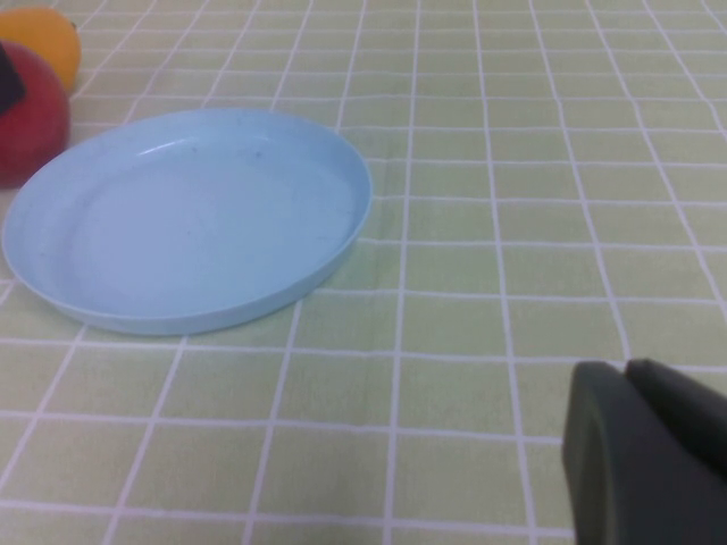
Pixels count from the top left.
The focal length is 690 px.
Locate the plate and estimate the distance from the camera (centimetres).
(194, 227), 39.1 cm
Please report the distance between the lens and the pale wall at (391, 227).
Pale wall not found
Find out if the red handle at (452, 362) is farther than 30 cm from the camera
No red handle in this image
